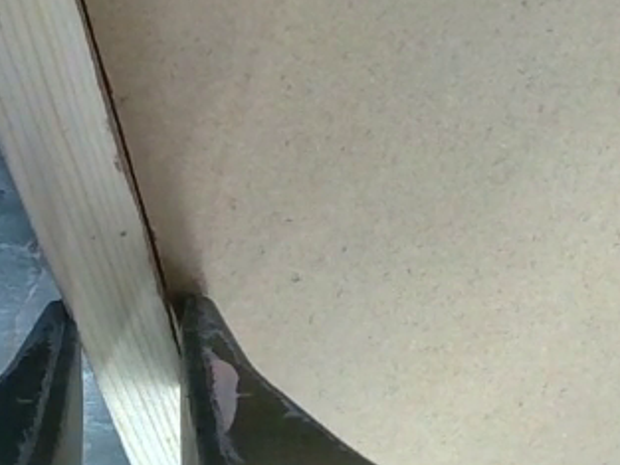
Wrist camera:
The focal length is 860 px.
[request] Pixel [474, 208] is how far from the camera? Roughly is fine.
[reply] Approx. 16cm.
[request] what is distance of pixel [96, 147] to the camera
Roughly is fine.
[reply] Approx. 12cm.
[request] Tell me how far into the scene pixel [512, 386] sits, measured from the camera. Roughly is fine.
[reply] Approx. 20cm.
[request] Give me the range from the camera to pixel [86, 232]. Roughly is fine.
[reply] Approx. 13cm.
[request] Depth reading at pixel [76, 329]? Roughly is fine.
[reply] Approx. 13cm.
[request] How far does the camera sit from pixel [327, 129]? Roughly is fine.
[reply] Approx. 14cm.
